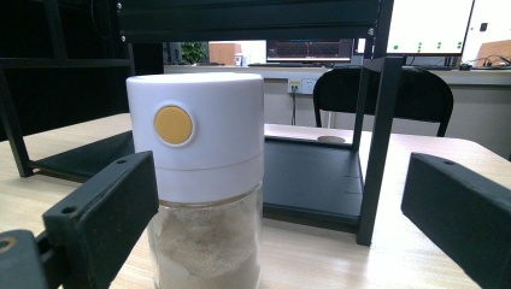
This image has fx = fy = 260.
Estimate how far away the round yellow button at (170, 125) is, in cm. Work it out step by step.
Actual size: about 1.4 cm
Endpoints: (154, 125), (192, 125)
Apparent size = 192 - 154 = 38 px
Depth = focal length * actual size / apparent size = 260 * 1.4 / 38 = 9.6 cm
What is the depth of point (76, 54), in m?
1.395
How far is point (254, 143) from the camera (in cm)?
10.5
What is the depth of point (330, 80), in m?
0.970
